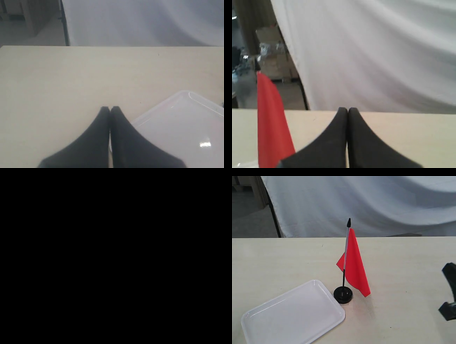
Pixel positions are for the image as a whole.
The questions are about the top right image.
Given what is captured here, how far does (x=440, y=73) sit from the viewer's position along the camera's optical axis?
3.345 ft

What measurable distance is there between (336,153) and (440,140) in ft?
1.724

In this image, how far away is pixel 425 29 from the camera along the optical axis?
988mm

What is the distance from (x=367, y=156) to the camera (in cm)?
6.2

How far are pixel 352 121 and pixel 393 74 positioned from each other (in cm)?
106.6

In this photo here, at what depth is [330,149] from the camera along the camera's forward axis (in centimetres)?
6.6

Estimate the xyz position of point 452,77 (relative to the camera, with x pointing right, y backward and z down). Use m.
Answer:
(0.628, -1.002, 0.006)

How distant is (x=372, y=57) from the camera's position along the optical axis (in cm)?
113.8

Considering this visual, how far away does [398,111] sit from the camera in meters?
1.151

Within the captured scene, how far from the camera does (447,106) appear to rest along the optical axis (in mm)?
1037

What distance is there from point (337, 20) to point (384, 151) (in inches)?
44.95

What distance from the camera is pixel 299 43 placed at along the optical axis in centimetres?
132.0

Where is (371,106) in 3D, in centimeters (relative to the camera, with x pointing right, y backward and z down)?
(19.6, -122.5, 21.1)

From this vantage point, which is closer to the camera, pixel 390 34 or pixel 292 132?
pixel 292 132

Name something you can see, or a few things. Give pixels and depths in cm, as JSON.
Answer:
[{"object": "flag", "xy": [269, 118], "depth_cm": 28.9}]

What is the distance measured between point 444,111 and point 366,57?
572 millimetres

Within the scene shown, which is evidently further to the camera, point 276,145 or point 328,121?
point 328,121

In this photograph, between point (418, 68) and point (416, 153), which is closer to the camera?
point (416, 153)
